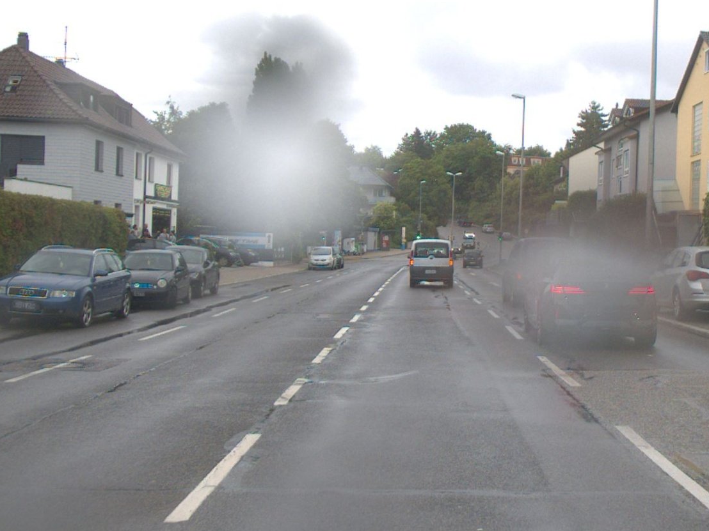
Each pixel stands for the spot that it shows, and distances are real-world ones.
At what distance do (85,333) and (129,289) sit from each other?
13.6 ft

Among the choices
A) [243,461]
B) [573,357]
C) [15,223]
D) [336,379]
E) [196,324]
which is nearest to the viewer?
[243,461]

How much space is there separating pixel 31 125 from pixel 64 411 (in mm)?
41856

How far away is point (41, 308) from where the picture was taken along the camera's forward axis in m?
19.5

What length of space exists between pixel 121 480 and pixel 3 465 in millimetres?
1054

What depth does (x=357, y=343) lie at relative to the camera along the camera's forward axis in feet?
55.8

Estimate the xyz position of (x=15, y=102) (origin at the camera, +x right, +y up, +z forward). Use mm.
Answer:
(-15902, 7339, 50072)

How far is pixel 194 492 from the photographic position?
6.60 m

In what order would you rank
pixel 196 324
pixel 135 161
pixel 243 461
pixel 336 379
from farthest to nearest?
pixel 135 161, pixel 196 324, pixel 336 379, pixel 243 461

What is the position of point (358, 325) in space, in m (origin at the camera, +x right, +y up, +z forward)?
(0.09, -1.14, 20.65)

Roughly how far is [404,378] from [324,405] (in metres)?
2.26

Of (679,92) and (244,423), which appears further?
(679,92)

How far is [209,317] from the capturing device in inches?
931

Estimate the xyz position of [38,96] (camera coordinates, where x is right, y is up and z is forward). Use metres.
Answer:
(-14.91, 7.64, 50.35)

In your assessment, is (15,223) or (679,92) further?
(679,92)

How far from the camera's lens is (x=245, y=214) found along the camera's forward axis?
73500 mm

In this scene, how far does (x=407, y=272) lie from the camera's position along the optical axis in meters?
40.8

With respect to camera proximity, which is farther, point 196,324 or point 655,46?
point 655,46

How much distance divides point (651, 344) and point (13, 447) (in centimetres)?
1016

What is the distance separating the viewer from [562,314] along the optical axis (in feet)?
50.1

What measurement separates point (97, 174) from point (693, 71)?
30563 mm

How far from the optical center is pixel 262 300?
30.6m

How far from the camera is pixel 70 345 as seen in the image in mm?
16833
